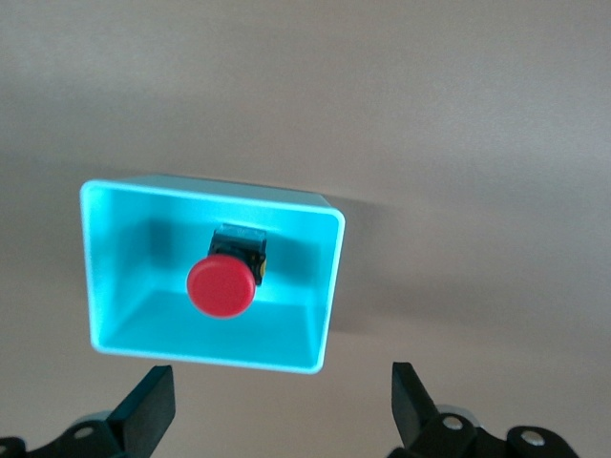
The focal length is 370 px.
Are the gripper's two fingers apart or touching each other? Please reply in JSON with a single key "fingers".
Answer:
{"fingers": "apart"}
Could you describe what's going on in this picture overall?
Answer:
A bright blue rectangular bin sits on a plain greyish-beige surface, with a red-topped push button on a black base inside it. Two black gripper fingers reach in from the bottom edge of the view. Apart from these, the surface is empty.
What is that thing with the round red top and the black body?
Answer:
It looks like a push button, similar to an emergency stop switch.
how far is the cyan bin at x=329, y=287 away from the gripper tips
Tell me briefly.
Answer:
6.5 cm, roughly.
